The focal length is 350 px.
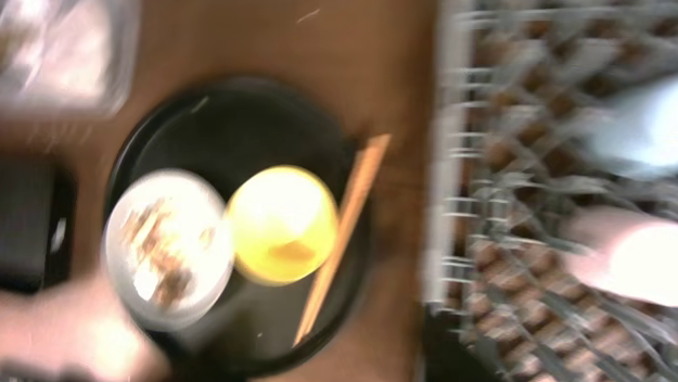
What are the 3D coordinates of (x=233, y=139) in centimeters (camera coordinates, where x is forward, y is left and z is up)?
(44.2, 13.3, 6.5)

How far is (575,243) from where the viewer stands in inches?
12.23

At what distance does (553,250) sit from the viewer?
0.346 m

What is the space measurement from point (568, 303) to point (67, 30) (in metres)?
0.708

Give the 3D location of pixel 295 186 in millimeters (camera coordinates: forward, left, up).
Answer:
(420, 52, 6)

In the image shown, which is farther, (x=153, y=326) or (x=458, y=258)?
(x=153, y=326)

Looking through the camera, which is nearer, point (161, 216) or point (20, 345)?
point (161, 216)

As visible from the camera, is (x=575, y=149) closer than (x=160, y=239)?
Yes

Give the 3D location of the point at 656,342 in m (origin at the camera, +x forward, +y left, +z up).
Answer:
(0.321, -0.287, -0.137)

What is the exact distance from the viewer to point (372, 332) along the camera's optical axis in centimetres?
39.6

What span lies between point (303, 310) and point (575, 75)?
38.5 centimetres

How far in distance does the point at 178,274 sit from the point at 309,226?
0.601 feet

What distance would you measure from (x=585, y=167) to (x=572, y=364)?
188 millimetres

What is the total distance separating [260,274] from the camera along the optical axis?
1.255ft

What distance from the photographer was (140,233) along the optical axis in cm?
45.6

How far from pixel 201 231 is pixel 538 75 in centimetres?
42.3

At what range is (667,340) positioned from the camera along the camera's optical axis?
12.46 inches

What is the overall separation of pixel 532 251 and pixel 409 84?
8.60 inches

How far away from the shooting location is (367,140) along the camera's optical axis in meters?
0.406

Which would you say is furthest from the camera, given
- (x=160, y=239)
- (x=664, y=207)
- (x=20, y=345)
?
(x=20, y=345)

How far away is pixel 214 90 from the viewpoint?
0.445m

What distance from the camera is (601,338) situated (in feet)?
1.090

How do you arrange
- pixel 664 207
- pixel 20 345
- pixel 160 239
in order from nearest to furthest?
pixel 664 207 → pixel 160 239 → pixel 20 345
